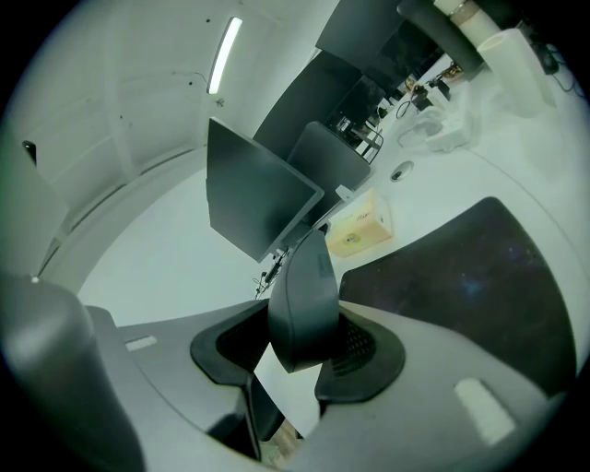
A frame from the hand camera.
Of pixel <206, 224> and the dark grey mouse located at <302, 298>, which one is farther from the camera?
Pixel <206, 224> is the farther one.
Of pixel <382, 164> and pixel <255, 274>, which one is farther from the camera?
Pixel <255, 274> is the farther one.
Of pixel <327, 180> and pixel <193, 285>, which one is farther from the camera?
Pixel <193, 285> is the farther one.
What distance separates pixel <269, 360> from the camera (cm)? Round it.
26 cm or so.
How far does the camera sit from pixel <267, 188> (cm)? Round it.
I'd say 32 cm.
